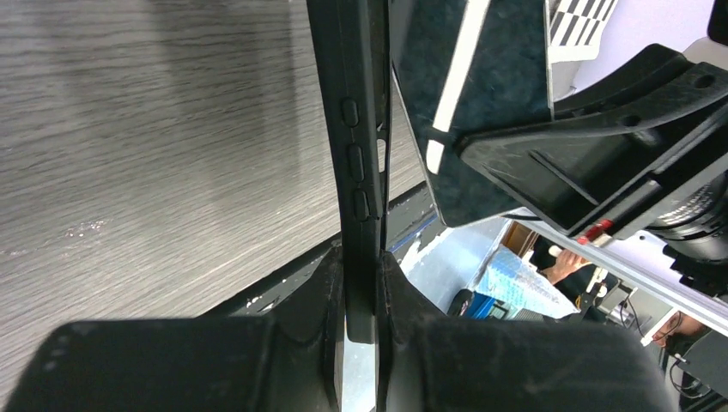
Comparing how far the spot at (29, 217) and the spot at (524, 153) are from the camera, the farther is the spot at (524, 153).
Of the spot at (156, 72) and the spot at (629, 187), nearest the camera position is the spot at (156, 72).
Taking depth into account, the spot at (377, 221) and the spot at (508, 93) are 0.107 m apart.
